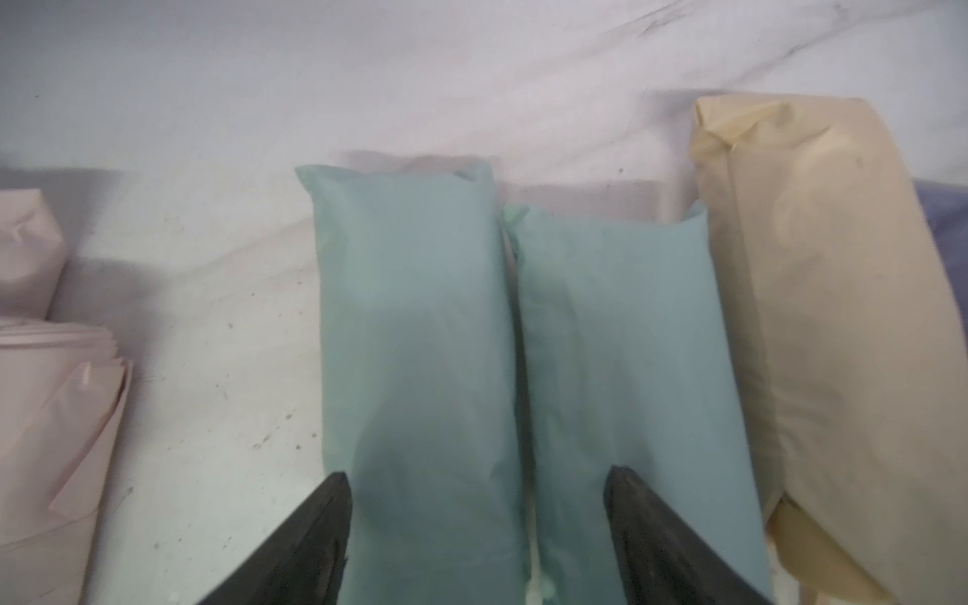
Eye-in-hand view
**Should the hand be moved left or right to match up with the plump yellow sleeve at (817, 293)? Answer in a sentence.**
Relative to my fingers, the plump yellow sleeve at (817, 293) is on my right.

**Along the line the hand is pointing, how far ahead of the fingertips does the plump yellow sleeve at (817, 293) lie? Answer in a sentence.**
Measured along the approach axis, the fingertips are short of the plump yellow sleeve at (817, 293) by 42 mm.

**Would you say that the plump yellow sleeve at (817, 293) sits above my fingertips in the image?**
Yes.

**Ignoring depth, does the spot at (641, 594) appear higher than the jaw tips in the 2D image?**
No.

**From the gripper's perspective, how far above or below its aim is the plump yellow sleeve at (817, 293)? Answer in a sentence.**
In the tool frame, the plump yellow sleeve at (817, 293)'s up/down displacement from the approach line is 38 mm up.

